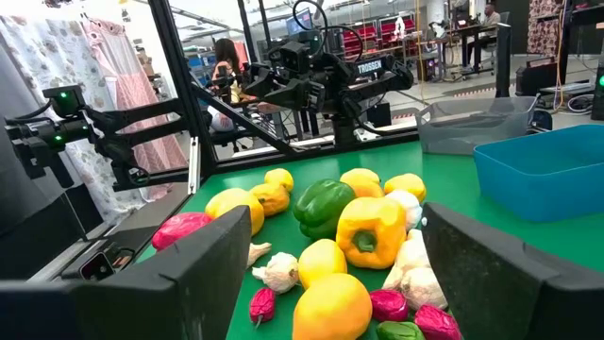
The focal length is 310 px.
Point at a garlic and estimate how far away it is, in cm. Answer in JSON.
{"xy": [277, 274], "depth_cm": 32.0}
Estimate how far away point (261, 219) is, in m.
0.451
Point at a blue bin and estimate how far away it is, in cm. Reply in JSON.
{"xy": [550, 156], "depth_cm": 45.0}
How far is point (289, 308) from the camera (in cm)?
30.6
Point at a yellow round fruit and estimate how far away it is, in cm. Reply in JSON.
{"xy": [332, 313], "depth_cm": 23.6}
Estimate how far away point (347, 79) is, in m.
0.686
